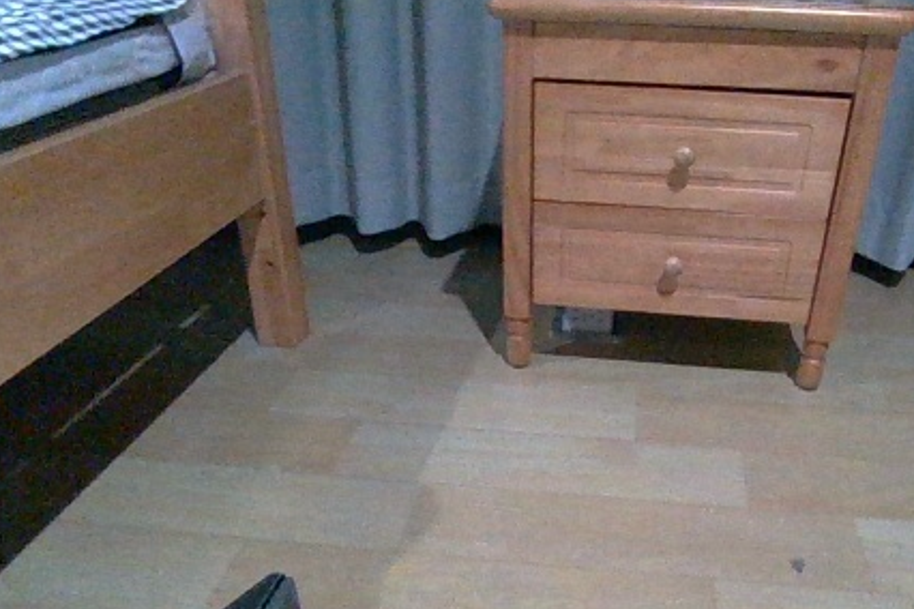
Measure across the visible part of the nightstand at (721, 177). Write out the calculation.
Real size ≈ 42.9 cm
Endpoints: (505, 160), (867, 189)
Size in the image = √((867 - 505)² + (189 - 160)²) = 363 px
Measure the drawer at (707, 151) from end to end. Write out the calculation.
Real size ≈ 35.5 cm
Endpoints: (536, 140), (837, 160)
Size in the image = √((837 - 536)² + (160 - 140)²) = 302 px
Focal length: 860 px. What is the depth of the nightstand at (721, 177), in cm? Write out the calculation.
Distance = focal length · real size / size in the image = 860 · 42.9 / 363 = 101.6 cm
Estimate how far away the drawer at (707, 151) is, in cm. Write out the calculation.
Distance = focal length · real size / size in the image = 860 · 35.5 / 302 = 101.1 cm
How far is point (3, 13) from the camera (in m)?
0.72
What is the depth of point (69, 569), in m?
0.85
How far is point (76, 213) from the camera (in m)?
0.76
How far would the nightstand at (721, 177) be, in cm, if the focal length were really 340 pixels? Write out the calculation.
Distance = focal length · real size / size in the image = 340 · 42.9 / 363 = 40.2 cm
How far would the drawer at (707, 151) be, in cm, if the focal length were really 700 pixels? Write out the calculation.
Distance = focal length · real size / size in the image = 700 · 35.5 / 302 = 82.3 cm
